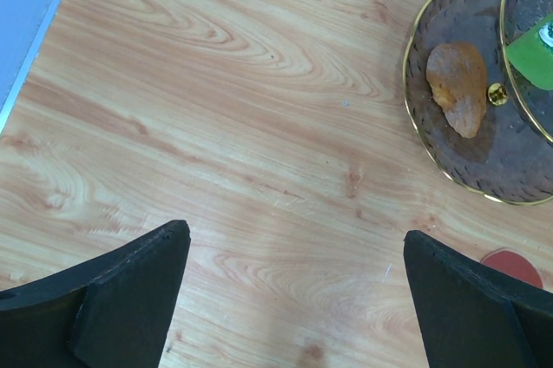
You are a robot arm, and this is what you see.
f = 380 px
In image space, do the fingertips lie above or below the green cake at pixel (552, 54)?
The fingertips appear below the green cake at pixel (552, 54) in the 2D image.
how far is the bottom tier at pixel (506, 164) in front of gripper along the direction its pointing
Still 0.198 metres.
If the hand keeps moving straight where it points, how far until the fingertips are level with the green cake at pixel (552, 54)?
0.150 metres in the pointing direction.
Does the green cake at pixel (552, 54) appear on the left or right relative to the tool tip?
Right, that's it.
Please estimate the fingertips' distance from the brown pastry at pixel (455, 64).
0.308 metres away.
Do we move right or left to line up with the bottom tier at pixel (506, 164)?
Should be right.
